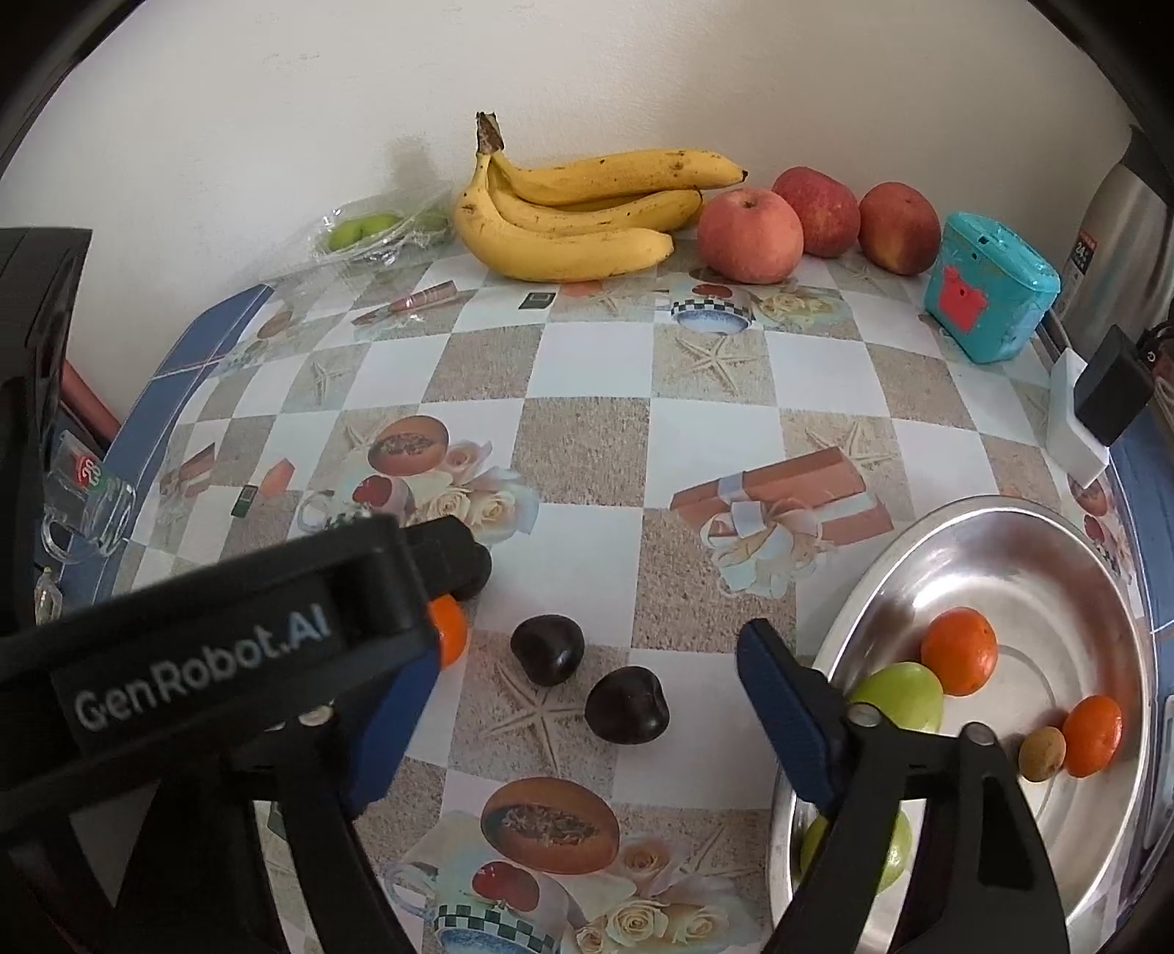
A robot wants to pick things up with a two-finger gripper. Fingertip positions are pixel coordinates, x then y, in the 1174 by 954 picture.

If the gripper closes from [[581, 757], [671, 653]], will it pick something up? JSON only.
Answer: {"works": true}

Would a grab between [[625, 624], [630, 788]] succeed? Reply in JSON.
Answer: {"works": true}

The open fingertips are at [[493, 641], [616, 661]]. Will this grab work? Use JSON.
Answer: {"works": false, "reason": "blocked"}

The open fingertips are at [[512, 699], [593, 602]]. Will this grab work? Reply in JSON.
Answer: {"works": true}

